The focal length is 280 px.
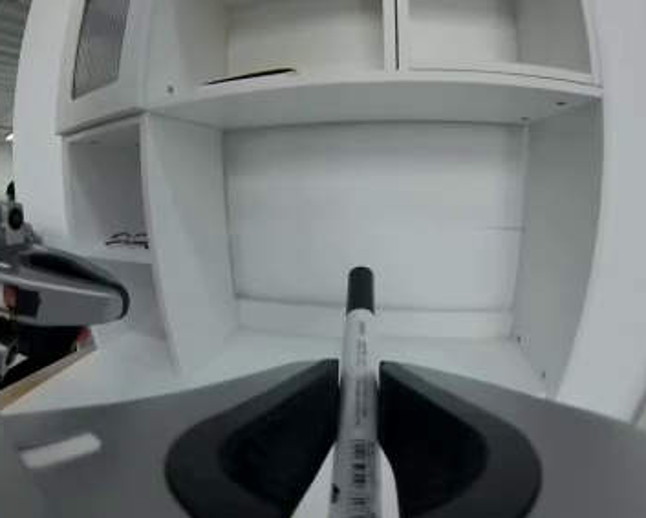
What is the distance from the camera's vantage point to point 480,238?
54.6 cm

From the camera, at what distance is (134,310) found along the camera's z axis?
701 millimetres

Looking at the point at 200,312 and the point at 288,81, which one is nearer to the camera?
the point at 288,81

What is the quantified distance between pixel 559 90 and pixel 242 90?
1.415 ft

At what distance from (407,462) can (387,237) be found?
536 millimetres

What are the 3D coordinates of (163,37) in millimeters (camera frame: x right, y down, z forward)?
(-301, -383, 377)

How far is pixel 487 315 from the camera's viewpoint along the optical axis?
1.873ft

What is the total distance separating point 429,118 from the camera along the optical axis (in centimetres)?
48.3

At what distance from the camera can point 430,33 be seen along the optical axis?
44.0cm

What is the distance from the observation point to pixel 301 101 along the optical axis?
39.6 cm

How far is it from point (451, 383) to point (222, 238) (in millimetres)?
647

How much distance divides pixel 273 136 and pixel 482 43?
511 millimetres

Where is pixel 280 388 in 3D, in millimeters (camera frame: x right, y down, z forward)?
(-14, 40, 83)

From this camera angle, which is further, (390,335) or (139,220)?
(139,220)

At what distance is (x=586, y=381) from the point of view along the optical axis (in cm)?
57.1

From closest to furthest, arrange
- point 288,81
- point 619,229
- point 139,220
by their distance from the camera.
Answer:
1. point 288,81
2. point 619,229
3. point 139,220

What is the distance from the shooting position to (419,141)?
1.715 feet
